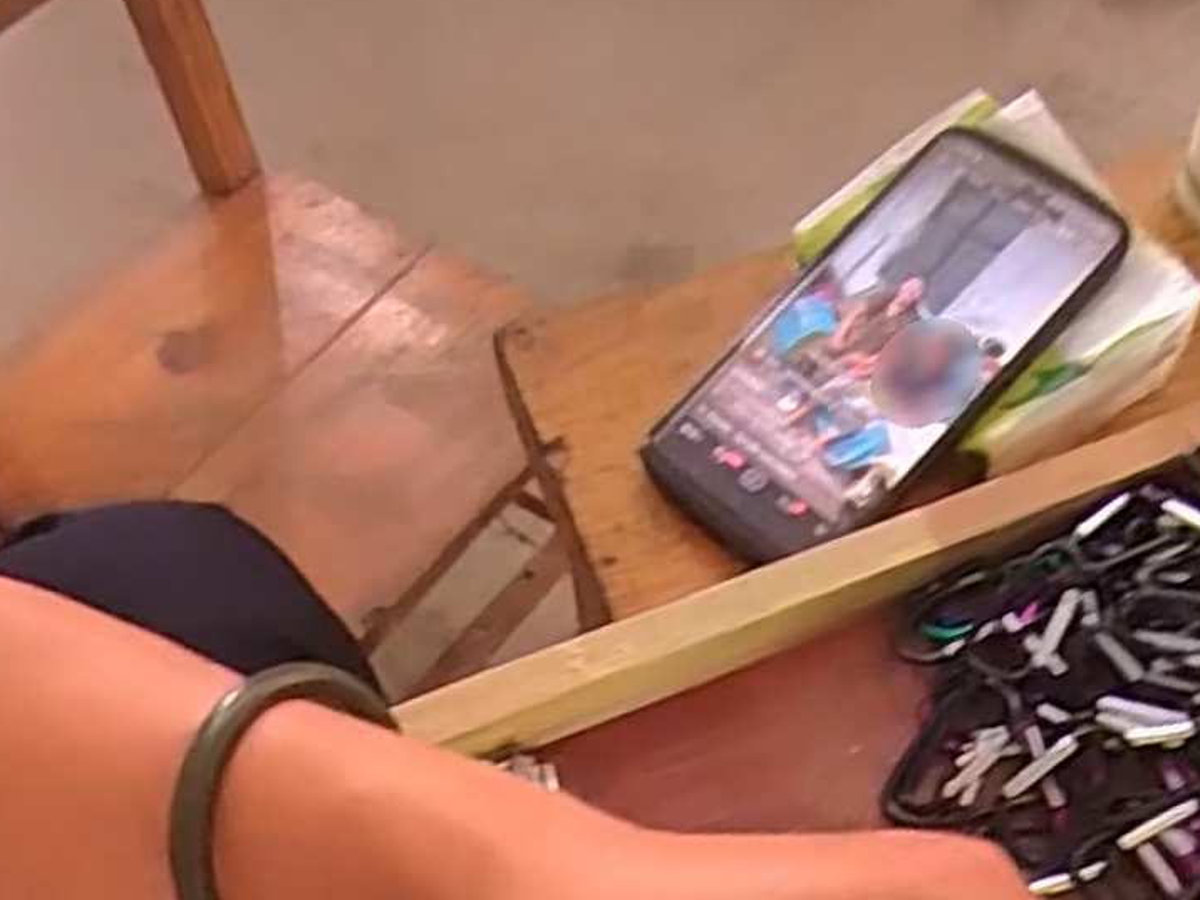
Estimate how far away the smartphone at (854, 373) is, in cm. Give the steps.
Edges: (1061, 169), (708, 537)
Actual size parallel to the image plane ~ 16.6 cm
Size in pixels = sqrt((1061 - 708)**2 + (537 - 169)**2) = 510 px
Focal length ~ 1280 px
Distance = focal length * actual size / size in pixels = 1280 * 16.6 / 510 = 41.7 cm
